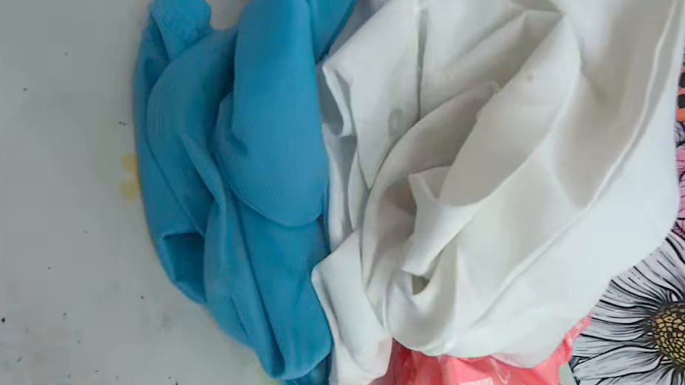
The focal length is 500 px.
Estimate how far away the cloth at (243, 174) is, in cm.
20.4
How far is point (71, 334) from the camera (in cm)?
17.9
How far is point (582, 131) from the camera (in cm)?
18.0
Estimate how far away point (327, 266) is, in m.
0.208
